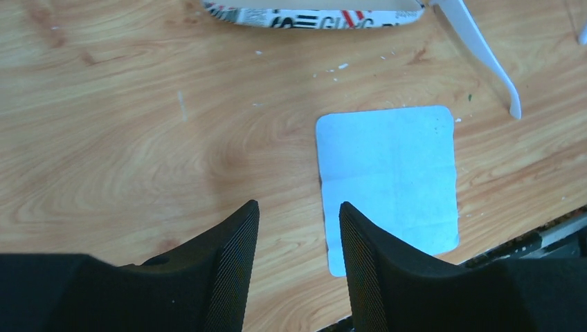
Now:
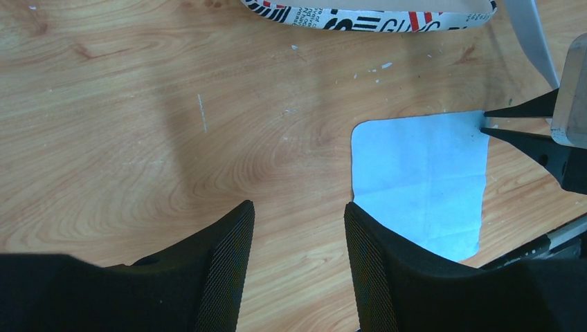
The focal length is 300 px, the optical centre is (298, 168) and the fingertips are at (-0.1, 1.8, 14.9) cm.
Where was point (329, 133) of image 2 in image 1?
[295, 124]
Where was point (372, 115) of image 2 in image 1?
[333, 109]
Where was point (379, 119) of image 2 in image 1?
[340, 112]
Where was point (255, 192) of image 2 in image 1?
[229, 176]
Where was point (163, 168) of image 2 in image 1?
[148, 152]
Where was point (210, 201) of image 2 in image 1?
[188, 182]
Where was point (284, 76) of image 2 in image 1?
[252, 76]
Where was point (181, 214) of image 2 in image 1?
[162, 193]
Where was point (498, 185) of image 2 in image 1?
[470, 177]
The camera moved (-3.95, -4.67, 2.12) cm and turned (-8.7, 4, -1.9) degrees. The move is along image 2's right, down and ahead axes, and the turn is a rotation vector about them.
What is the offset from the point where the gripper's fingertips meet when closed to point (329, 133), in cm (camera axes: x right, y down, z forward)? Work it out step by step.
In image 1: (295, 124)
Lens distortion: small
Corrected for the turn = (295, 124) rotated by (8.7, -4, 1.9) degrees = (276, 75)
Parallax in y = 75 − 133 = -58 px
Pixels from centre = 75 − 168 = -93 px
Depth = (focal length × move down − pixels from centre × move ahead) / parallax = (300 × (-4.67) − (-93) × 2.12) / (-58) = (-1401 − (-197.16)) / (-58) = -1203.84 / (-58) = 20.8 cm
Right of the camera = (x − centre x) × depth / focal length = (329 − 298) × 20.8 / 300 = 2.1 cm
Down from the camera = (y − centre y) × depth / focal length = (133 − 168) × 20.8 / 300 = -2.4 cm
Offset = (right, down, depth) − fingertips = (2.1, -2.4, 20.8) − (-0.1, 1.8, 14.9) = (2.2, -4.2, 5.9) cm
If I closed now, would that point be between the fingertips? no
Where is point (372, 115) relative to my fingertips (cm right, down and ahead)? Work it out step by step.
In image 1: (333, 109)
Lens distortion: small
Corrected for the turn = (333, 109) rotated by (8.7, -4, 1.9) degrees = (316, 61)
Parallax in x = 316 − 372 = -56 px
Pixels from centre = 316 − 298 = 18 px
Depth = (focal length × move right − pixels from centre × move ahead) / parallax = (300 × (-3.95) − 18 × 2.12) / (-56) = (-1185 − 38.16) / (-56) = -1223.16 / (-56) = 21.8 cm
Right of the camera = (x − centre x) × depth / focal length = (372 − 298) × 21.8 / 300 = 5.4 cm
Down from the camera = (y − centre y) × depth / focal length = (115 − 168) × 21.8 / 300 = -3.9 cm
Offset = (right, down, depth) − fingertips = (5.4, -3.9, 21.8) − (-0.1, 1.8, 14.9) = (5.5, -5.7, 6.9) cm
If I closed now, would that point be between the fingertips? no
